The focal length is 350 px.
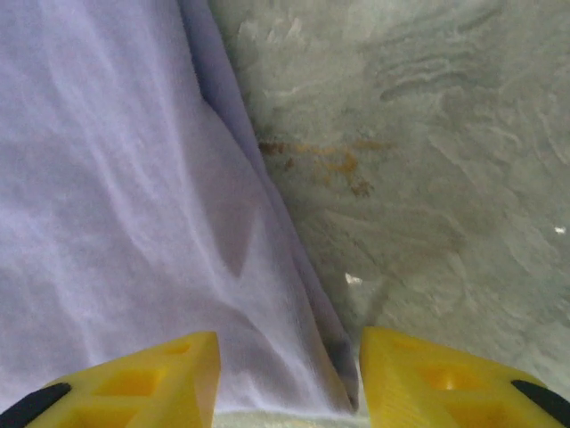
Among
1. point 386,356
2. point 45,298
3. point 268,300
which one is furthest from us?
point 45,298

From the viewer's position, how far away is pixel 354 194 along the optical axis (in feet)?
0.286

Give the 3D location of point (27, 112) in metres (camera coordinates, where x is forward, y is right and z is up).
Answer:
(0.110, -0.083, 0.033)

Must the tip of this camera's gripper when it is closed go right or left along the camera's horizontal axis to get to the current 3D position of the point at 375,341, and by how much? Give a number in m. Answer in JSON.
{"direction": "right", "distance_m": 0.020}

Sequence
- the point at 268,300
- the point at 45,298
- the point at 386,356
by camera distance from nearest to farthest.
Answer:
the point at 386,356 → the point at 268,300 → the point at 45,298

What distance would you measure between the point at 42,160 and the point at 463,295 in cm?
13.3

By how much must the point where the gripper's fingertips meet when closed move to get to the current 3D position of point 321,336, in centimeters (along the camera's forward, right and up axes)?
(0.3, 0.9, 0.2)

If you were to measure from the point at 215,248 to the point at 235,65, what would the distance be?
0.047m

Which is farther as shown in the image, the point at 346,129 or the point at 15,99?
the point at 15,99

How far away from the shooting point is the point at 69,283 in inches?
4.89

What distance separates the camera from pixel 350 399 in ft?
0.331

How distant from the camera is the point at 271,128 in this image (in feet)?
0.290

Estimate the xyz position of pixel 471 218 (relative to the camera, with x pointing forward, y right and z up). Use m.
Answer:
(0.080, 0.043, -0.001)

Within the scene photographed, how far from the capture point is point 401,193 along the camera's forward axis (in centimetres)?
8.3

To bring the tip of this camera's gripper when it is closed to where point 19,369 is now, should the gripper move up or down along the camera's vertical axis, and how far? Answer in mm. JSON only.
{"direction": "down", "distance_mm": 32}

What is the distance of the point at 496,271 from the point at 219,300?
0.244 ft

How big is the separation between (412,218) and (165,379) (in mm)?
65

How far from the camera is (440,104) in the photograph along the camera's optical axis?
0.074m

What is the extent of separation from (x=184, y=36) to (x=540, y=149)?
8.1 centimetres

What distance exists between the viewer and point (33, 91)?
0.350ft

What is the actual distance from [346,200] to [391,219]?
0.012m

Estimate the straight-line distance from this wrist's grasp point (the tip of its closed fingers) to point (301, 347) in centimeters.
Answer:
0.3

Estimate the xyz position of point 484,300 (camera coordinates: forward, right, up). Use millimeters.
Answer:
(86, 49, -21)

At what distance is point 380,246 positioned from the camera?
0.090m

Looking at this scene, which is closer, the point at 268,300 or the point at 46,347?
the point at 268,300

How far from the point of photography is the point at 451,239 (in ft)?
0.273

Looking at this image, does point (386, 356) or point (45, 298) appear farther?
point (45, 298)
